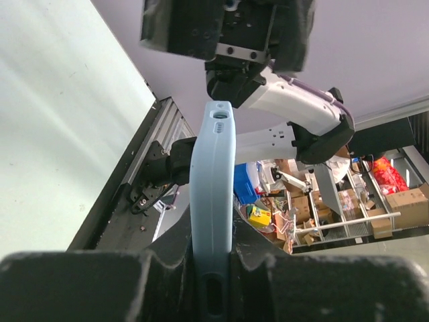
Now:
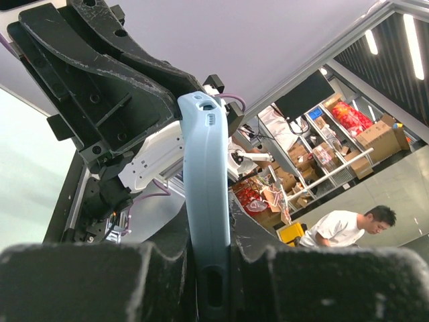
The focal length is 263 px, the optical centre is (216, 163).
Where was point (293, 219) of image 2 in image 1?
[294, 252]
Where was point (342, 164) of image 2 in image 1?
[362, 217]
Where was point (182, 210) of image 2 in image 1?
on the gripper
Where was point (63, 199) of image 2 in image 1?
[128, 152]
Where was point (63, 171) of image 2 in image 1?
[135, 126]
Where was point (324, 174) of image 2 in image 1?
[340, 220]
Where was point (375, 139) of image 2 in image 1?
[406, 204]
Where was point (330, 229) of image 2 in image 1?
hidden
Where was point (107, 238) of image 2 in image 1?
[154, 206]
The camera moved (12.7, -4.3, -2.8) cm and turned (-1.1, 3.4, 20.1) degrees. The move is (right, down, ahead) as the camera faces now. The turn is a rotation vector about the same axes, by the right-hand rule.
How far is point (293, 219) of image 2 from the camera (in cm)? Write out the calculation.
Same point in image 1: (294, 252)
Lens distortion: small
With the camera's turn undone = (294, 252) rotated by (1.1, -3.4, -20.1) degrees = (301, 216)
Disparity in x = 301 - 293 = 8 px, too small to triangulate
Estimated depth: about 423.3 cm
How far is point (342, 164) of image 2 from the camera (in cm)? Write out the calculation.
Same point in image 1: (362, 217)
Lens distortion: small
With the camera's turn undone = (362, 217) rotated by (1.1, -3.4, -20.1) degrees = (351, 161)
Disparity in x = 351 - 342 = 9 px, too small to triangulate
Estimated depth: about 392.4 cm
